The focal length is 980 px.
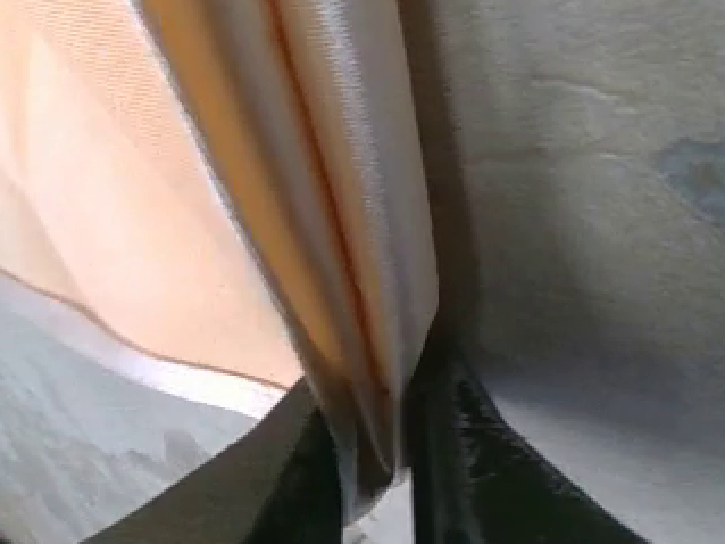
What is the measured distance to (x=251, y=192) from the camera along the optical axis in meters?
0.12

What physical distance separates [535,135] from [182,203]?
0.219ft

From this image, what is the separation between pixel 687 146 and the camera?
10.6 cm

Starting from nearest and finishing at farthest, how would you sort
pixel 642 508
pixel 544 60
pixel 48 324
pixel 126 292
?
pixel 544 60
pixel 642 508
pixel 126 292
pixel 48 324

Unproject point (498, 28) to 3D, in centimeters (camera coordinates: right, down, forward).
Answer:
(1.6, -2.8, 11.1)

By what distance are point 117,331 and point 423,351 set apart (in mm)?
77

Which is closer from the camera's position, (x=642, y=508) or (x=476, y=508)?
(x=476, y=508)

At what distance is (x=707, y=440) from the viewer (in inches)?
5.12

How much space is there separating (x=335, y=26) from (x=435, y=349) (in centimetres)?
5.6

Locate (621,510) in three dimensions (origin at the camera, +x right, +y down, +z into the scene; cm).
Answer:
(4.0, 3.6, 14.9)

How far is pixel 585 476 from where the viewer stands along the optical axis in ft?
0.49

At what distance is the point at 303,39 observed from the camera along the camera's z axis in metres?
0.11

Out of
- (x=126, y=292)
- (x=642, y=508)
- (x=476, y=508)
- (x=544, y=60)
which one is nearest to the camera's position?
(x=476, y=508)

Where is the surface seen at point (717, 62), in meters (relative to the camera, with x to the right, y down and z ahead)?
(0.037, -0.022, 0.098)

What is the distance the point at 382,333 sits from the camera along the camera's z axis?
0.13 meters

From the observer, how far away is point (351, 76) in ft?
0.36

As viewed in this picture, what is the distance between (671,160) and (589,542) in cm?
4.7

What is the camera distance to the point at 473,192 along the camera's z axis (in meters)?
0.13

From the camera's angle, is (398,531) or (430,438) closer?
(430,438)

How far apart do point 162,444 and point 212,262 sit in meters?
0.08

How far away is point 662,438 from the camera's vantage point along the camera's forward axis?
13.5 cm

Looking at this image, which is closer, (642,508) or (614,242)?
(614,242)

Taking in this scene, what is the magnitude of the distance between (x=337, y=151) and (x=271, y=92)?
0.01 m
